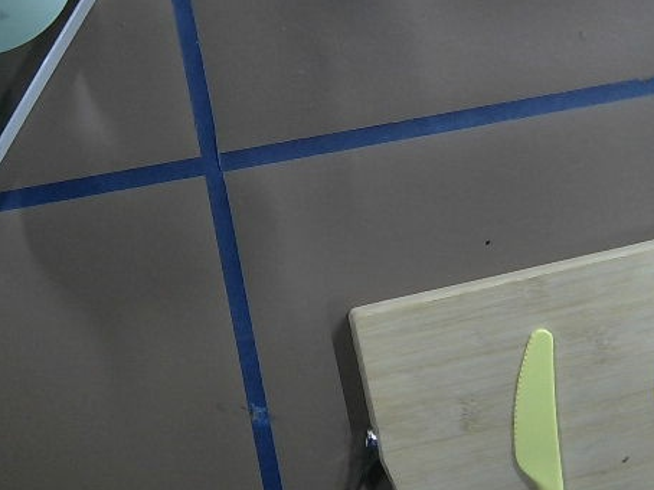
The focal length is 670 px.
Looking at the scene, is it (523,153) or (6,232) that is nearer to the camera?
(6,232)

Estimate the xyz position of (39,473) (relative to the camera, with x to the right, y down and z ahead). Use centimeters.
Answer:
(-14.7, 11.7, 34.3)

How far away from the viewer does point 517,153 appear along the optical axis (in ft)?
1.17

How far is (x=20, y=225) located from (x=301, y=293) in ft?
0.48

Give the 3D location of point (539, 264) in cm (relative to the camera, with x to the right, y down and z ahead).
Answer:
(11.2, 1.0, 36.2)

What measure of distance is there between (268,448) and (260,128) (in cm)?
16.6

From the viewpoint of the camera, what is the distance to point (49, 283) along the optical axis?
0.34 m

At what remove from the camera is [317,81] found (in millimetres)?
343

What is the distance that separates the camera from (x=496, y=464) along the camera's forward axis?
0.35 m

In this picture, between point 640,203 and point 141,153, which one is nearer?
point 141,153

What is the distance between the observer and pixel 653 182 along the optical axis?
0.36 meters

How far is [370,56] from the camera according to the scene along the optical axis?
0.34 meters

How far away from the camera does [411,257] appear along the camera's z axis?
355mm

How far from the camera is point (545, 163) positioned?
14.10 inches

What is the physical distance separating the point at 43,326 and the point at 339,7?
0.22 m

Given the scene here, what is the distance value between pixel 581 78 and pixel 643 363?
152mm

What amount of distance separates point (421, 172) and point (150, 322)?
0.526 feet

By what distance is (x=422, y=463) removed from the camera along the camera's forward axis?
1.146 feet

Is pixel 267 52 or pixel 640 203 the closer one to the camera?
pixel 267 52

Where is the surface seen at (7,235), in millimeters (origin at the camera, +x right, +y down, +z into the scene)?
(-161, -5, 333)

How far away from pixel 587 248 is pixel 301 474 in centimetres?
19.3
